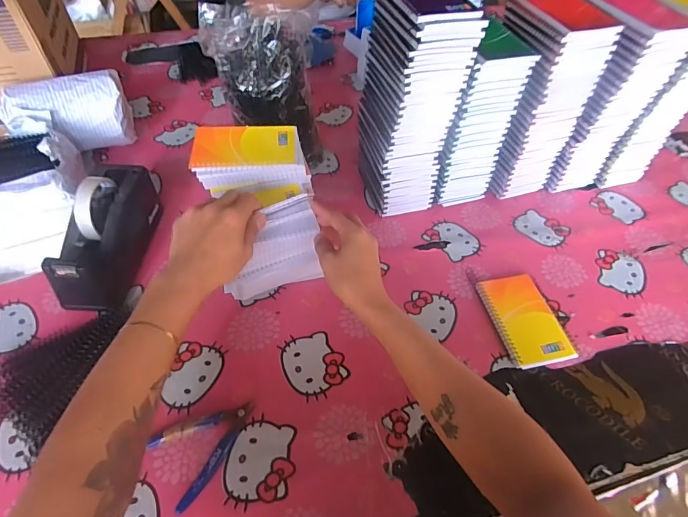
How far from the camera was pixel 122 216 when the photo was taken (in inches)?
22.56

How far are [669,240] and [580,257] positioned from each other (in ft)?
0.576

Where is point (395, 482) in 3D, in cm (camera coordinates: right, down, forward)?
(5.5, 24.0, 44.8)

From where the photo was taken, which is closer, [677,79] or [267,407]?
[267,407]

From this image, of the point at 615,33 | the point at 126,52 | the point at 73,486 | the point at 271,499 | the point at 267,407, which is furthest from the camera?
the point at 126,52

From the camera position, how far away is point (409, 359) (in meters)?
0.411

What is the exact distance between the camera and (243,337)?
0.551 m

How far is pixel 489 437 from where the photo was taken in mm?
359

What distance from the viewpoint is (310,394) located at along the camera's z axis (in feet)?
1.657

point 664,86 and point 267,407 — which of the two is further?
point 664,86

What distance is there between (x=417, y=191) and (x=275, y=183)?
24.6 centimetres

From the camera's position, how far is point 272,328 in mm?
560

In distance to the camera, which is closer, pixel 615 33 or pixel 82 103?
pixel 615 33

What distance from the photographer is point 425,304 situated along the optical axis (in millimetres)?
595

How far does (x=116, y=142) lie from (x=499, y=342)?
0.739 m

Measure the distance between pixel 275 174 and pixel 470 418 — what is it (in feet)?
1.170

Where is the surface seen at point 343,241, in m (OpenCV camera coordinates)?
(0.000, -0.020, 0.470)

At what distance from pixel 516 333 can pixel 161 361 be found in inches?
17.19

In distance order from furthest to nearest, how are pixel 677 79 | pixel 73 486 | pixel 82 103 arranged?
1. pixel 82 103
2. pixel 677 79
3. pixel 73 486

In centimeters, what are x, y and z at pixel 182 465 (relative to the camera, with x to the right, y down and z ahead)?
(-17.4, 22.2, 45.1)

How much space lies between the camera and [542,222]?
0.708 meters

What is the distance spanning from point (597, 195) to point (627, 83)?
0.238 m

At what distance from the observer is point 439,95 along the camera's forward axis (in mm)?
550
